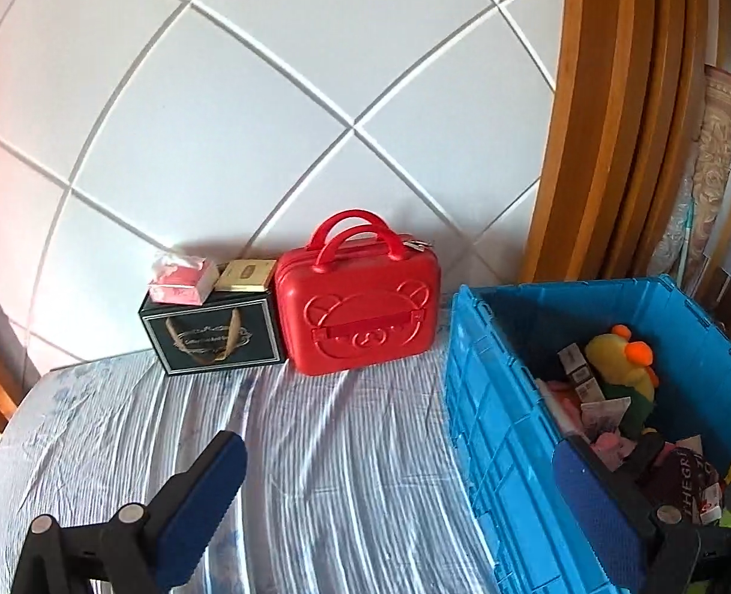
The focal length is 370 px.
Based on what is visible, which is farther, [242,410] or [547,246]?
[547,246]

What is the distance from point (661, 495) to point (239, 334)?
0.72 meters

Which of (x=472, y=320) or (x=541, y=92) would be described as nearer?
(x=472, y=320)

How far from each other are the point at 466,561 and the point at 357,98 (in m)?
0.81

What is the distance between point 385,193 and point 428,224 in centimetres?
13.5

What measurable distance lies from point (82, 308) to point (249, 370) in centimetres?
45.9

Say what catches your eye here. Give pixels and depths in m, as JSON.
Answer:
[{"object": "dark gift box", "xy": [214, 335], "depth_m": 0.684}, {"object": "blue crate", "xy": [492, 463], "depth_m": 0.349}, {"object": "red carry case", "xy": [357, 307], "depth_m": 0.643}, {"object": "small gold box", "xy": [245, 275], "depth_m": 0.690}, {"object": "pink packet", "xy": [183, 278], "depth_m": 0.615}, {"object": "striped bedsheet", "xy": [336, 492], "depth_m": 0.527}]

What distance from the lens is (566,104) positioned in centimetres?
62.1

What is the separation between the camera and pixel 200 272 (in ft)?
2.06

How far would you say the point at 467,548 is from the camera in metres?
0.44

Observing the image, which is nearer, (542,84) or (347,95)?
(347,95)

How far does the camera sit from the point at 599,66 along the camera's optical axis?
0.56 metres

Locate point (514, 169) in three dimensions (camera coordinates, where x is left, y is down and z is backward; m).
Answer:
(-0.352, -0.316, -0.806)

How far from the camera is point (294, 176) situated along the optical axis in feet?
2.30

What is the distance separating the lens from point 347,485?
0.54m

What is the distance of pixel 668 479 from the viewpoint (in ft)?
0.88

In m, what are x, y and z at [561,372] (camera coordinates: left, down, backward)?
(-0.332, 0.124, -0.555)

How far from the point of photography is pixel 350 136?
2.239 ft
